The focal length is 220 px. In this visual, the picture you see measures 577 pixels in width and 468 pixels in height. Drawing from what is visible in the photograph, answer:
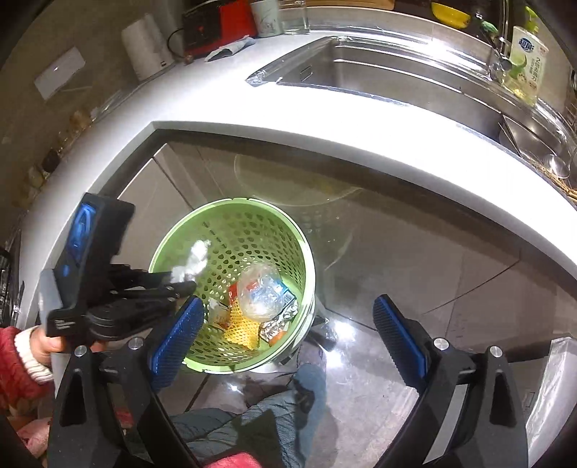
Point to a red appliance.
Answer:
(220,25)

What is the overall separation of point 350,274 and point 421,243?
20.6cm

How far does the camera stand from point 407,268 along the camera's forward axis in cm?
28.7

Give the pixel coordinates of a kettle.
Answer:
[144,50]

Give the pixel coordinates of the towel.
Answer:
(192, 260)

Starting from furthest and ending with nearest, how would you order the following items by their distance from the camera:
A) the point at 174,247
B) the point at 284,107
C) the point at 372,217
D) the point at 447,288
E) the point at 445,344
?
the point at 174,247 > the point at 447,288 > the point at 372,217 > the point at 284,107 > the point at 445,344

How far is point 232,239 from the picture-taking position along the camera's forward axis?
0.438 meters

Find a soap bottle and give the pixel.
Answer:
(526, 64)

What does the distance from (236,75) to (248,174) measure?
0.592 feet

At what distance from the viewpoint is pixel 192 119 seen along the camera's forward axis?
0.230m

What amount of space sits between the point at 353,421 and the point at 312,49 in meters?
1.213

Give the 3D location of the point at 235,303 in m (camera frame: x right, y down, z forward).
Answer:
(-0.120, 0.155, 0.494)

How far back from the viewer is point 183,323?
8.7 cm

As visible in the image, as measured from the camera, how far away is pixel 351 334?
81.4cm

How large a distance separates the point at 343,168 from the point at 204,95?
9.47 inches

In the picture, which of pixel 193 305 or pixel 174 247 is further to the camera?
pixel 174 247

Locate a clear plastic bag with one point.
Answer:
(260, 292)

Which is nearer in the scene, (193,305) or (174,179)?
(193,305)

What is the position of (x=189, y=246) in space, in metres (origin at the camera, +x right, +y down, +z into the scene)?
(-0.180, 0.018, 0.385)

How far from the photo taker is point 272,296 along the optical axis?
0.451 m

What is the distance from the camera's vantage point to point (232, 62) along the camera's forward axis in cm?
35.2

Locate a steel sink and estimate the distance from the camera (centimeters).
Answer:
(379, 79), 44.7 centimeters

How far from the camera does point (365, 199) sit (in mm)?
220
